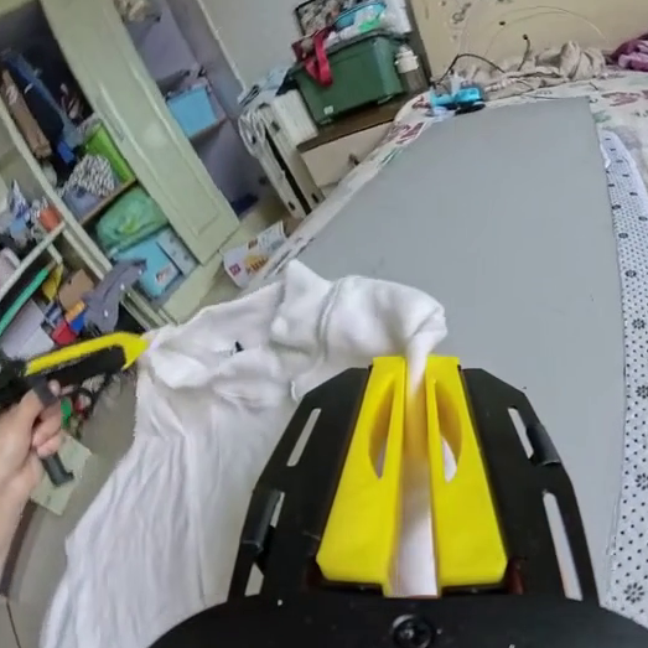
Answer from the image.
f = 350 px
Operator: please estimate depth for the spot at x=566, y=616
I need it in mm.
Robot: 32 millimeters
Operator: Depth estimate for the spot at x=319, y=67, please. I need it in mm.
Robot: 1624 millimeters
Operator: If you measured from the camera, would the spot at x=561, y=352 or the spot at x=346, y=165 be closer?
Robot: The spot at x=561, y=352
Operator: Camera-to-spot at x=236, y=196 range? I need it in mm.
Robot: 2941 millimeters
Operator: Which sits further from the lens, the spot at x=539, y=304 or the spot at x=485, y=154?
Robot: The spot at x=485, y=154
